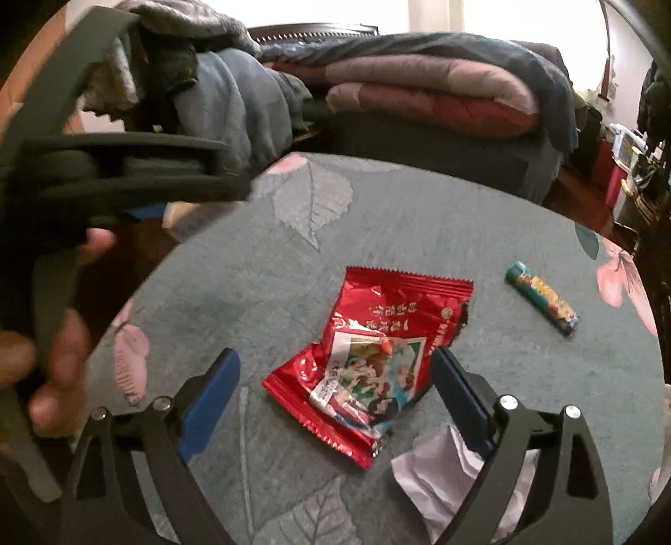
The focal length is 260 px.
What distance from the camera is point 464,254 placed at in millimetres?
205

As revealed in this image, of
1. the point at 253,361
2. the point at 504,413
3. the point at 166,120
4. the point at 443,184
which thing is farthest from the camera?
the point at 166,120

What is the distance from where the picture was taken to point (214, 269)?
21.8cm

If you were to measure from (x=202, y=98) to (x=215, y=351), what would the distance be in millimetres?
541

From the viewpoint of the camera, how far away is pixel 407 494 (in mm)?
96

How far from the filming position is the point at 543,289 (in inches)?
6.24

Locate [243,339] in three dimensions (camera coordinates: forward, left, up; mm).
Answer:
(169, 65, -43)

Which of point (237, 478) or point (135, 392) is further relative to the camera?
point (135, 392)

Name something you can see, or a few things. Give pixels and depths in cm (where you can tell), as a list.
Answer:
- grey floral tablecloth (260, 294): 19.5 cm
- red snack wrapper (373, 352)
- crumpled white tissue (440, 478): 8.5 cm

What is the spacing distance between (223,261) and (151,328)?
0.093 meters

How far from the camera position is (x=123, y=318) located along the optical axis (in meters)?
0.186

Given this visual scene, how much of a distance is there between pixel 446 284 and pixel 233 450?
6.10 inches

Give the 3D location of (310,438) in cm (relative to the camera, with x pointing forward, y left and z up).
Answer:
(12.3, 1.5, -8.9)

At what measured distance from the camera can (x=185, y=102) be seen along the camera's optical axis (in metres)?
0.388

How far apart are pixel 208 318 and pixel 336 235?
13.2 centimetres

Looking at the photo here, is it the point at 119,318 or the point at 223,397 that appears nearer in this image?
the point at 223,397

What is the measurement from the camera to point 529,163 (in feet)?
1.174

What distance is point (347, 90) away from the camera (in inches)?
22.23
